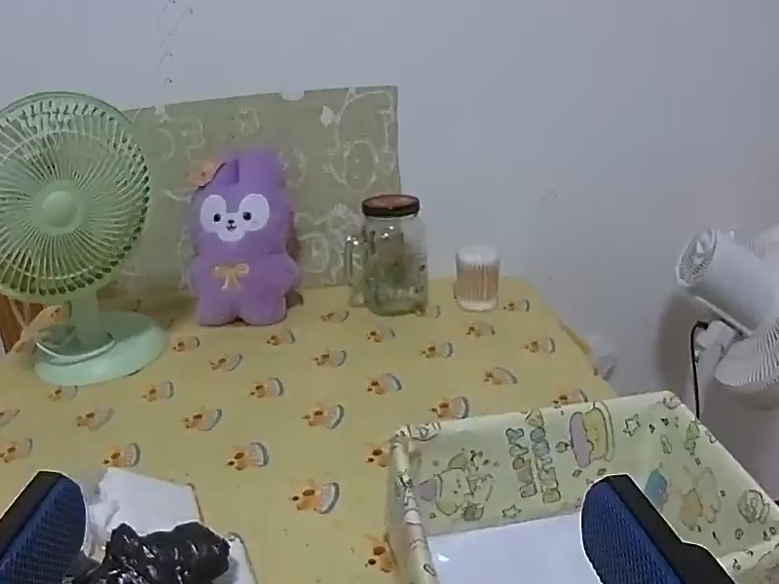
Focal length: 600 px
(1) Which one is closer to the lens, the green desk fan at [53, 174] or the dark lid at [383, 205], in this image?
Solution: The green desk fan, I think.
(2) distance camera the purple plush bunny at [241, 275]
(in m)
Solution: About 0.735 meters.
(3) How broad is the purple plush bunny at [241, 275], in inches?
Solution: 4.8 inches wide.
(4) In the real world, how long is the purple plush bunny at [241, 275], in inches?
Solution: I make the purple plush bunny at [241, 275] about 8.9 inches.
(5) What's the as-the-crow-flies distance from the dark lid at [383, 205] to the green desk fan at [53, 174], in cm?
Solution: It's about 38.0 centimeters.
